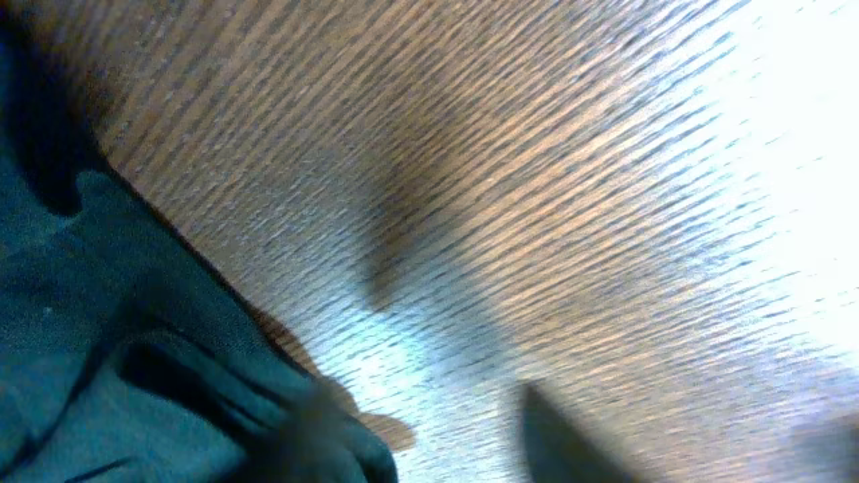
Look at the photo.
(1) In the direction the gripper is pointing, how far off is the teal cloth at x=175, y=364?
Solution: About 1.8 centimetres, forward only.
(2) How much do the fingers need to go left or right to get in line with the teal cloth?
Solution: For the teal cloth: 6.6 centimetres left.
